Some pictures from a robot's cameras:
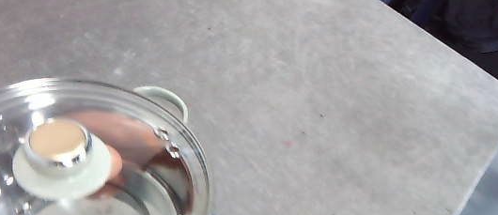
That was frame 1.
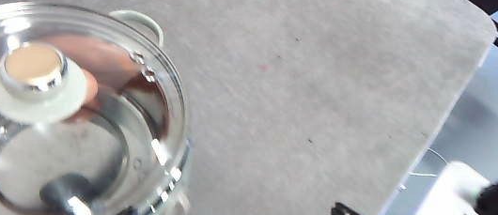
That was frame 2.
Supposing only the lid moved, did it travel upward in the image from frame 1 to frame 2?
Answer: yes
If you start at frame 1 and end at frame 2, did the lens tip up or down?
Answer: down
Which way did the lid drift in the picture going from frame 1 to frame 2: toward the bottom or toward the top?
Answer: toward the top
